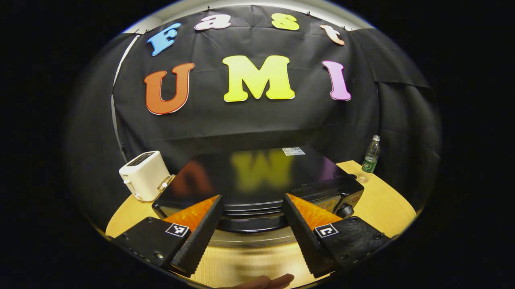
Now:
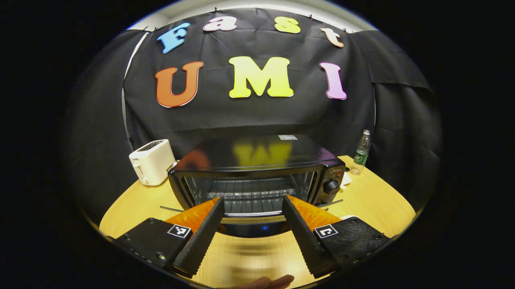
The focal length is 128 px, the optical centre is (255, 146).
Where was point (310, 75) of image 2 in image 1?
[312, 75]
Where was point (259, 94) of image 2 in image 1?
[257, 96]
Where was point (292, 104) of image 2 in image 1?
[294, 108]
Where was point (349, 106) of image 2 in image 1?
[353, 107]
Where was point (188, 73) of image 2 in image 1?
[178, 76]
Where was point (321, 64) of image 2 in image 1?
[323, 62]
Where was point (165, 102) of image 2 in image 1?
[156, 109]
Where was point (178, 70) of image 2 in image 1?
[168, 73]
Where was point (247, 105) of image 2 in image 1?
[244, 109]
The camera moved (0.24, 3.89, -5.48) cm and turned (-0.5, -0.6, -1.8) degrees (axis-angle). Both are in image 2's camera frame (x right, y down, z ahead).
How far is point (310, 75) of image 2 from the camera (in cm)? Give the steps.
In image 1: (312, 75)
Lens distortion: too large to triangulate
Depth ≈ 53.9 cm
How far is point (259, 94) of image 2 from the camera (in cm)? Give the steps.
In image 1: (257, 96)
Lens distortion: too large to triangulate
Depth ≈ 56.3 cm
